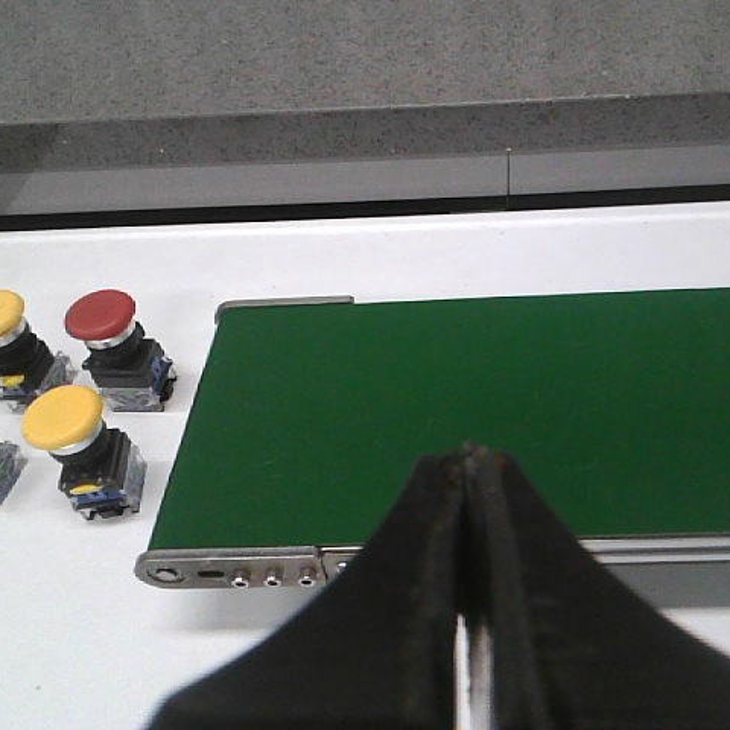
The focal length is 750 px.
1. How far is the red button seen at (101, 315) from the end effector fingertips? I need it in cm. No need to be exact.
Around 36cm.
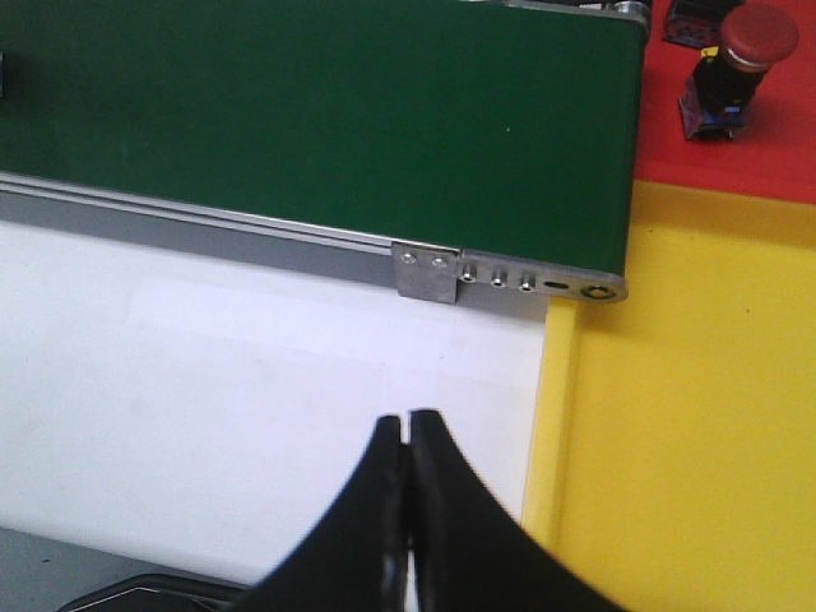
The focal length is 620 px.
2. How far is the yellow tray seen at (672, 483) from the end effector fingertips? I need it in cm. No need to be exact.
Around 24cm.
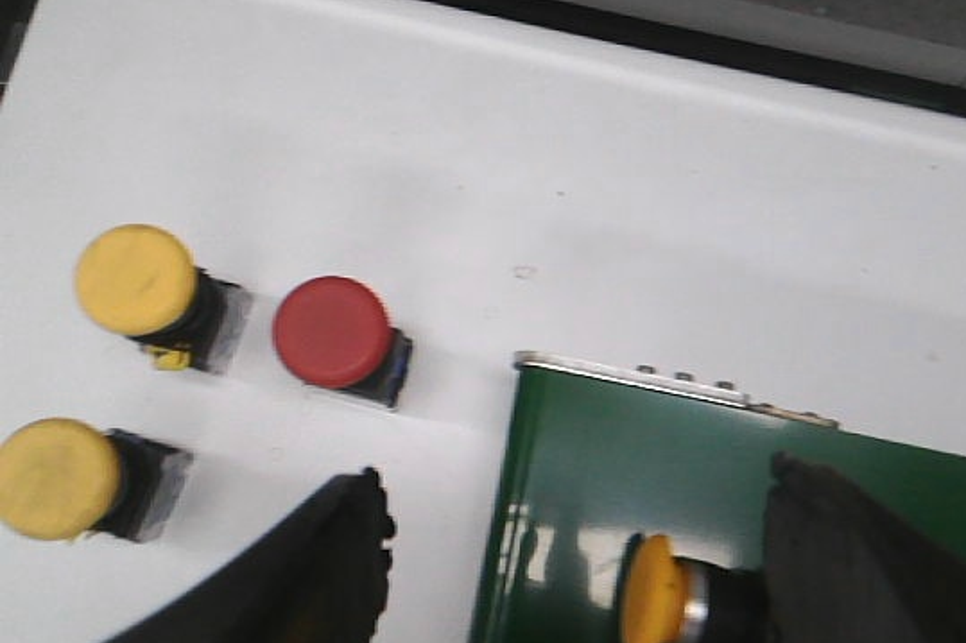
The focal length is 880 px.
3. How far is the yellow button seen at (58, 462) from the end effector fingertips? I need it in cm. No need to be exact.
Around 23cm.
